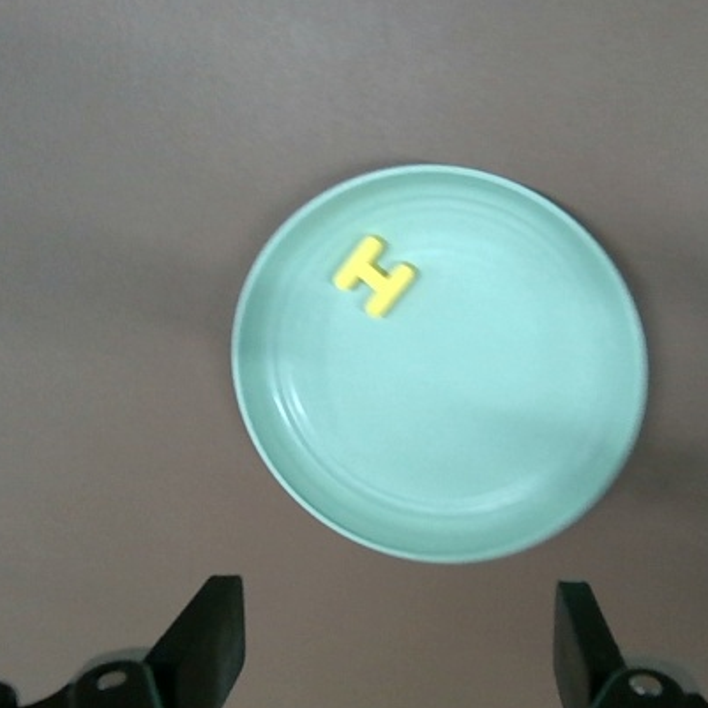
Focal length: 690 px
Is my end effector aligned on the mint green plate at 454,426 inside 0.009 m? no
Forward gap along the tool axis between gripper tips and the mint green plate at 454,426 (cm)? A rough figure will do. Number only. 19
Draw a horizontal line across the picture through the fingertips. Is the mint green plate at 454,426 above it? yes
